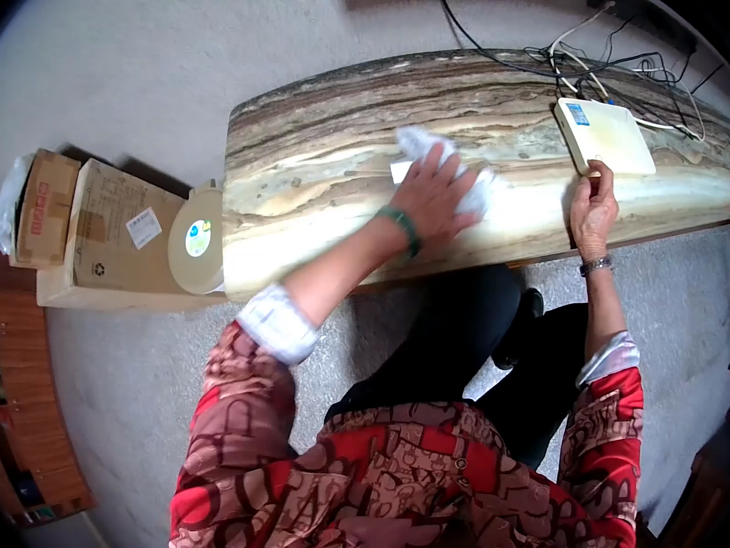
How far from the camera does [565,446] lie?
22.3cm

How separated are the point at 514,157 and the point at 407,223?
0.215 metres

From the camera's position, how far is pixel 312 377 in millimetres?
825

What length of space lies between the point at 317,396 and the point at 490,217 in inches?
28.73

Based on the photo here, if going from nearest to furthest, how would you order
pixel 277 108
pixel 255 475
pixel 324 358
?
pixel 255 475
pixel 277 108
pixel 324 358

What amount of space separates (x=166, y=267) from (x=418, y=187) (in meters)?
0.663

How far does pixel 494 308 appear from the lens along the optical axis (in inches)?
14.86

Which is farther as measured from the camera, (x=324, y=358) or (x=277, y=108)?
(x=324, y=358)

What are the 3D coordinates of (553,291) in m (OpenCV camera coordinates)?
(0.562, 0.052, 0.699)

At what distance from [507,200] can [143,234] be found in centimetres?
77.3

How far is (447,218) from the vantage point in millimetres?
310

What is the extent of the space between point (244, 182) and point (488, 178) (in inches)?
14.80

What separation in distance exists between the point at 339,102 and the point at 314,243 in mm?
245

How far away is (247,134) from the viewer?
0.434 metres

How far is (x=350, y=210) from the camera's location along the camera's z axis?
38.0 centimetres

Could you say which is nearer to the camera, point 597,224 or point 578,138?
point 597,224

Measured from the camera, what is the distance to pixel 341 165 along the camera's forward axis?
0.391 metres

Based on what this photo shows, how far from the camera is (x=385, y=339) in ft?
2.658

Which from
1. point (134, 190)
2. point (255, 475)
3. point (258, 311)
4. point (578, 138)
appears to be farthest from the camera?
point (134, 190)

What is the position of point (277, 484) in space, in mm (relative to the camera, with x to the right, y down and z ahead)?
(-56, 136, 138)

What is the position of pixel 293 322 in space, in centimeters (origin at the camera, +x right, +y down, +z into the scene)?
(-6.5, 4.5, 24.9)

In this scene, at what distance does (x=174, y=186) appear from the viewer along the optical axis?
1.995ft

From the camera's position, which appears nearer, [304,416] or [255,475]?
[255,475]
